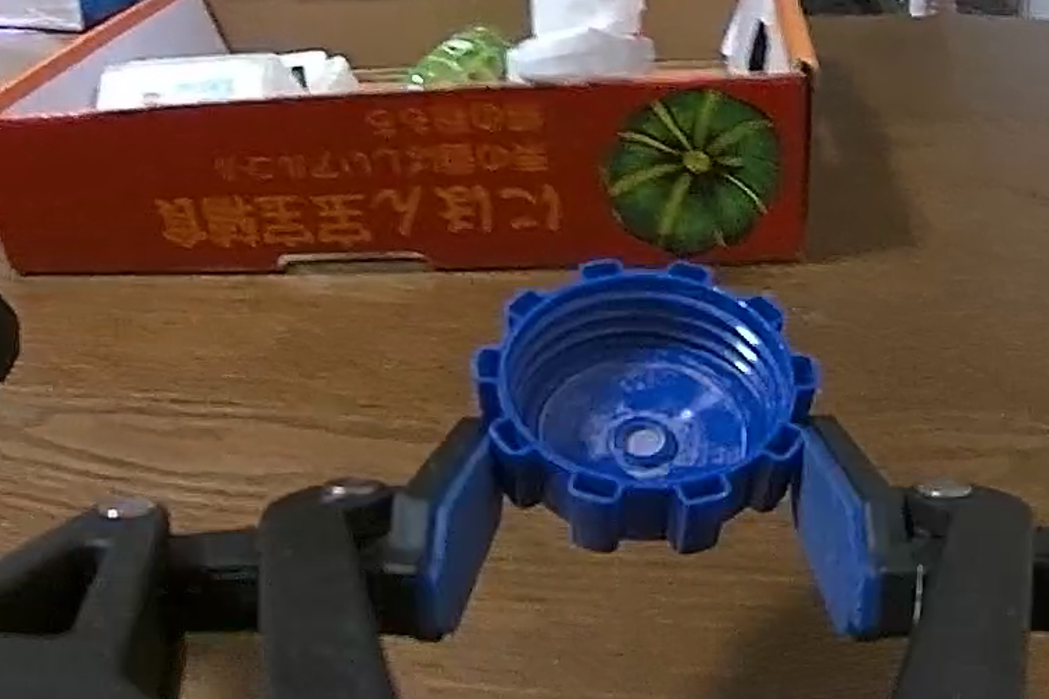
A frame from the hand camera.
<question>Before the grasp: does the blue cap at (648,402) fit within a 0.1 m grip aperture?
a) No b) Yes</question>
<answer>b</answer>
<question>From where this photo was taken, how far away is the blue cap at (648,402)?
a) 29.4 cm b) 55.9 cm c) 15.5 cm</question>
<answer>c</answer>
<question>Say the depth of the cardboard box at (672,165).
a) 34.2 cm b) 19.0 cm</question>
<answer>a</answer>
